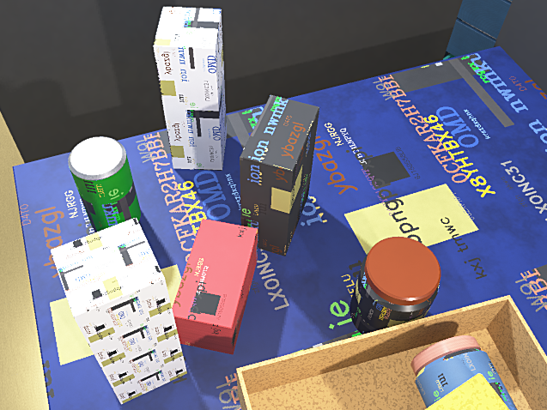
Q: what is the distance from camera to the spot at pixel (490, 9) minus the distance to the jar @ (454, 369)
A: 0.905 meters.
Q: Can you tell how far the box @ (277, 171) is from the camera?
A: 0.610 meters, roughly.
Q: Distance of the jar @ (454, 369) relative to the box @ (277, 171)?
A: It comes to 0.262 meters.
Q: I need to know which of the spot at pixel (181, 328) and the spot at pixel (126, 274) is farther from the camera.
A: I'd go with the spot at pixel (181, 328).
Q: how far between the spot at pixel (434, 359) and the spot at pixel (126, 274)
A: I get 0.318 meters.
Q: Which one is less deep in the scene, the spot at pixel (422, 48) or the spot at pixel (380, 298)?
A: The spot at pixel (380, 298) sits closer.
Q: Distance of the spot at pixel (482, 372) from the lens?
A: It's about 0.569 meters away.
